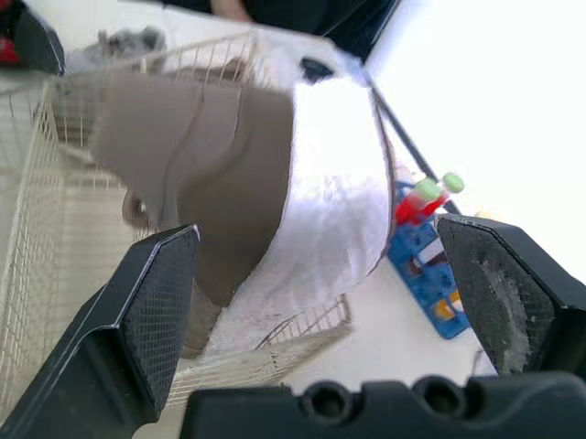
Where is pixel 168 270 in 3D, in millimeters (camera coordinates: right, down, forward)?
(-28, 11, 80)

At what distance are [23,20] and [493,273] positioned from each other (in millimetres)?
292

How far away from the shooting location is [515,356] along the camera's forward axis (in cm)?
6.9

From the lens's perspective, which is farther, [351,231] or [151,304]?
[351,231]

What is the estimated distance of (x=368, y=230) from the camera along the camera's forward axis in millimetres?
106

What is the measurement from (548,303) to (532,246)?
15mm

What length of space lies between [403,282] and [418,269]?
3.7cm

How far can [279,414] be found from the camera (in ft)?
0.16

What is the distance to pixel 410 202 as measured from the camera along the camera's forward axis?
46.6cm

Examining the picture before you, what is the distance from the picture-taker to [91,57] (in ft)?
1.53

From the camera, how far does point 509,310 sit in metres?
0.07

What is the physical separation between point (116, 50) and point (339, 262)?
0.49 meters

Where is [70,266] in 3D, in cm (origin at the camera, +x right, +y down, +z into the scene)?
(-21.6, 4.6, 34.8)

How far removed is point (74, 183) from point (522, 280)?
1.435ft

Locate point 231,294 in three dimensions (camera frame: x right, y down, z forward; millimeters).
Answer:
(-21, 25, 120)

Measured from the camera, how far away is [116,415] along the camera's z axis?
6.4cm

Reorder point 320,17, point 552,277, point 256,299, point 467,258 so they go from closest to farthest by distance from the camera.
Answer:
1. point 552,277
2. point 467,258
3. point 256,299
4. point 320,17

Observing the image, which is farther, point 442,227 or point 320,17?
point 320,17

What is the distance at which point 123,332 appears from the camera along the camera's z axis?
0.197ft

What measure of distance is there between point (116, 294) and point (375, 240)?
0.07m

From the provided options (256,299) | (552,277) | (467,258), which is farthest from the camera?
(256,299)

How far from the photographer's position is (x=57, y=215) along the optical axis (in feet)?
1.18

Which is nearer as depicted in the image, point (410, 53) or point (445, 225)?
point (445, 225)
